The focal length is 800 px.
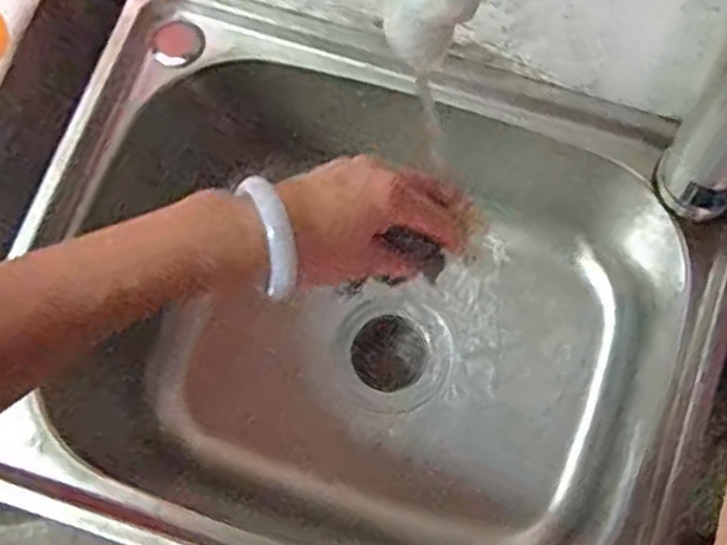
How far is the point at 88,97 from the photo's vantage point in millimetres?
635

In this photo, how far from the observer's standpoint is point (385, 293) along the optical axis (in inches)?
29.54

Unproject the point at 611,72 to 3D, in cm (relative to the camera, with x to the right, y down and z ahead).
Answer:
(16.7, -13.3, 52.7)

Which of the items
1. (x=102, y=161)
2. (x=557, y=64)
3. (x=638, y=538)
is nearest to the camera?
(x=638, y=538)

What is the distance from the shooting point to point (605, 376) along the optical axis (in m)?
0.666

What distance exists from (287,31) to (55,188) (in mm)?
206

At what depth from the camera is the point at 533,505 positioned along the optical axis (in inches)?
26.60

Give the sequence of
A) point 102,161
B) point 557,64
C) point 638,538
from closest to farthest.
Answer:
point 638,538 < point 557,64 < point 102,161

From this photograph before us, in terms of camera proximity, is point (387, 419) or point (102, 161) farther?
point (387, 419)

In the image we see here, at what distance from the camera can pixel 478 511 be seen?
692 millimetres

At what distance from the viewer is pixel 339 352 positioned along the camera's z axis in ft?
2.482

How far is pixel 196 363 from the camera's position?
763 mm

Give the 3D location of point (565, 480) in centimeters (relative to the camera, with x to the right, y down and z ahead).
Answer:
(17.2, 17.7, 65.4)

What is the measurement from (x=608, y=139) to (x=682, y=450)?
9.24 inches

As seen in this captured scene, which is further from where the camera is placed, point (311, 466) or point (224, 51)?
point (311, 466)

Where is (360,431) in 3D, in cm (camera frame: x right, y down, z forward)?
(-0.1, 14.8, 73.8)

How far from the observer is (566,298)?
72.7cm

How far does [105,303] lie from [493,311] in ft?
1.429

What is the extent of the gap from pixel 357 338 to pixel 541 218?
8.07 inches

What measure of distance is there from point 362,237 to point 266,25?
0.955ft

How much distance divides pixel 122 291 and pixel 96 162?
29.1 centimetres

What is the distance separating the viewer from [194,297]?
76.1 cm

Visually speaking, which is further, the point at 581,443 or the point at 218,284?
the point at 218,284
